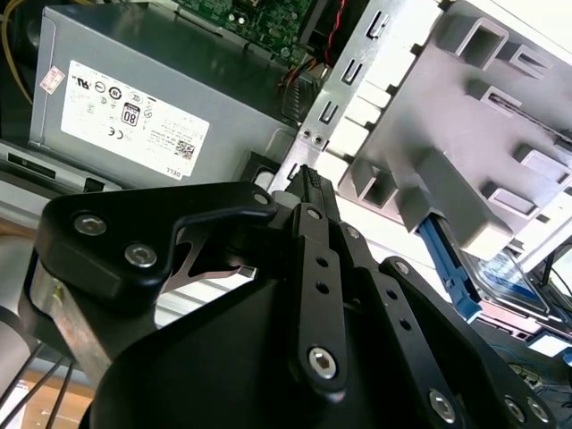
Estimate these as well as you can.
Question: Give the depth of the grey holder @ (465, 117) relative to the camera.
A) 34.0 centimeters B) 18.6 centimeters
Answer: A)

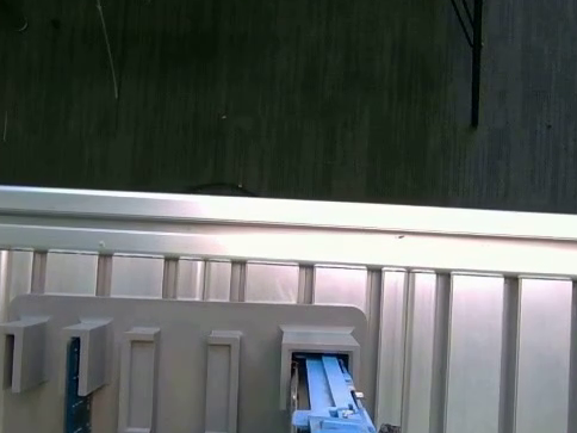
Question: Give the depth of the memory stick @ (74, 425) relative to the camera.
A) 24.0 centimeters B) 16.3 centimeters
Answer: A)

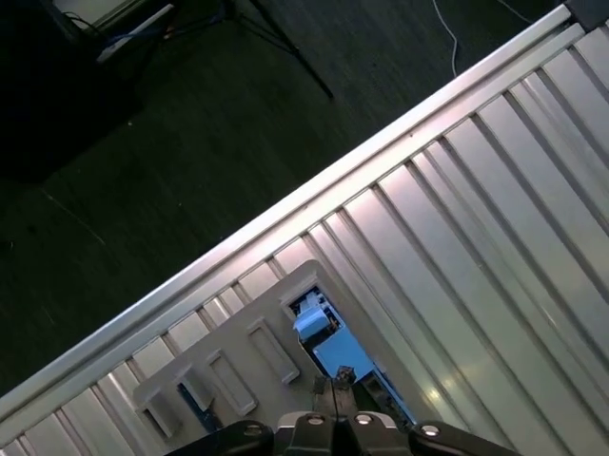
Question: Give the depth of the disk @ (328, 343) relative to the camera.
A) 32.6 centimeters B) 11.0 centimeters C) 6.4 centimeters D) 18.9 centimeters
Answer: D)

